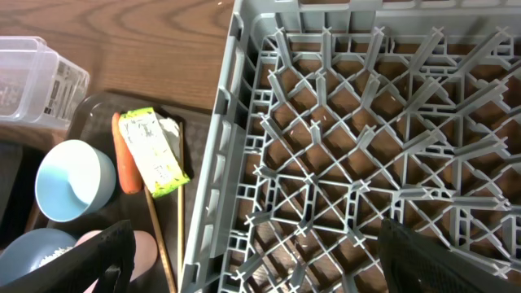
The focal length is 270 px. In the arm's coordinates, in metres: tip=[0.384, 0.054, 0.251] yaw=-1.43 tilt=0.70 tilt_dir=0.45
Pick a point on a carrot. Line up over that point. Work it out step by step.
Carrot: pixel (131, 181)
Where the gripper would land: (307, 218)
Error right in the image ≈ -0.248 m
Error up in the image ≈ 0.046 m
Image right, in the arm's axes = (cos(yaw), sin(yaw)) = (cos(-1.43), sin(-1.43)) = (0.140, -0.990)
Image up, in the arm's axes = (-sin(yaw), cos(yaw)) = (0.990, 0.140)
Move = error right * image right + error up * image up = -0.248 * (0.140, -0.990) + 0.046 * (0.990, 0.140) = (0.011, 0.252) m
Target = tip + move = (0.384, 0.054) + (0.011, 0.252) = (0.395, 0.306) m
Distance to move = sqrt(0.011^2 + 0.252^2) = 0.252 m
Lined up before the move (within 0.02 m)? 0.252 >= 0.02, so no
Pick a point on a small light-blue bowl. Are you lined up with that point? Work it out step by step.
Small light-blue bowl: pixel (75, 184)
Where the gripper would land: (307, 218)
Error right in the image ≈ -0.355 m
Error up in the image ≈ 0.044 m
Image right, in the arm's axes = (cos(yaw), sin(yaw)) = (cos(-1.43), sin(-1.43)) = (0.140, -0.990)
Image up, in the arm's axes = (-sin(yaw), cos(yaw)) = (0.990, 0.140)
Move = error right * image right + error up * image up = -0.355 * (0.140, -0.990) + 0.044 * (0.990, 0.140) = (-0.006, 0.358) m
Target = tip + move = (0.384, 0.054) + (-0.006, 0.358) = (0.378, 0.412) m
Distance to move = sqrt((-0.006)^2 + 0.358^2) = 0.358 m
Lined up (within 0.02 m)? 0.358 >= 0.02, so no
